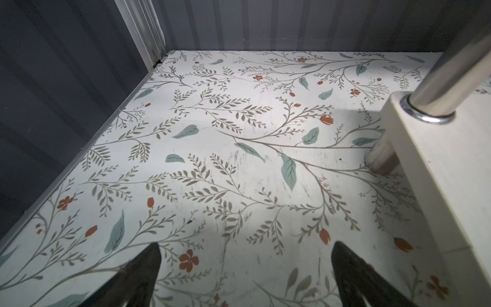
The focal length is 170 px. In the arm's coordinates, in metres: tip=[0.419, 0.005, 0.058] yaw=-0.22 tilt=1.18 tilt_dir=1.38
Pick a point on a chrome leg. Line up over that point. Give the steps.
Chrome leg: pixel (381, 158)
Spot straight below the gripper: (248, 268)
Gap right in the picture ~ 0.123 m
Gap up in the picture ~ 0.076 m
Picture right, in the arm's axes = (cos(yaw), sin(yaw)) = (cos(-0.22), sin(-0.22)) = (0.976, -0.218)
Picture up, in the arm's axes = (-sin(yaw), cos(yaw)) = (0.218, 0.976)
Move = gap right * picture right + gap up * picture up = 0.123 * (0.976, -0.218) + 0.076 * (0.218, 0.976) = (0.137, 0.047) m
New position = tip + move = (0.419, 0.005) + (0.137, 0.047) = (0.556, 0.052) m
Distance to move = sqrt(0.137**2 + 0.047**2) = 0.145 m
Lined up to begin with (within 0.02 m)? 0.145 >= 0.02, so no
